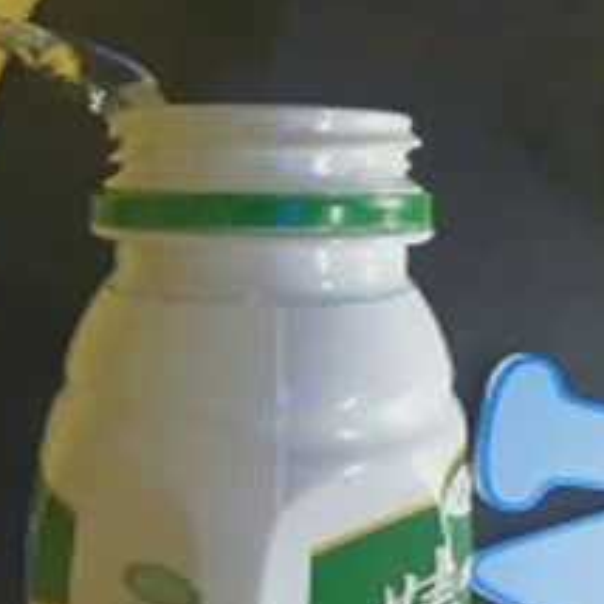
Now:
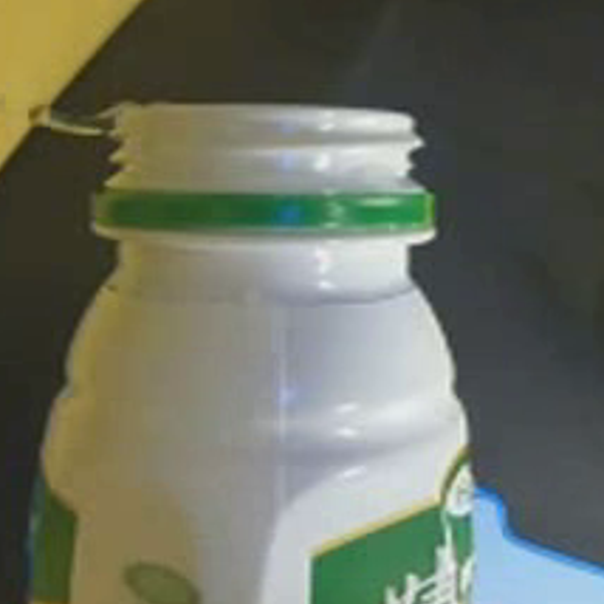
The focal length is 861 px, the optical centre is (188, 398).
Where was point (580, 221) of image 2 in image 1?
[562, 83]
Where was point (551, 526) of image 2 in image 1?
out of view
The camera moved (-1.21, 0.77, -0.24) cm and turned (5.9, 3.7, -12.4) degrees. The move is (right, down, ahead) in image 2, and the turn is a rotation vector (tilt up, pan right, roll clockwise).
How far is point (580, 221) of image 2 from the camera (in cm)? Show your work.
In image 1: (562, 83)
Lens distortion: too large to triangulate
Depth by eye ≈ 55.1 cm
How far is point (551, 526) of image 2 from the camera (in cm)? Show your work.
In image 1: out of view, so can't triangulate
Depth by eye ≈ 54.8 cm
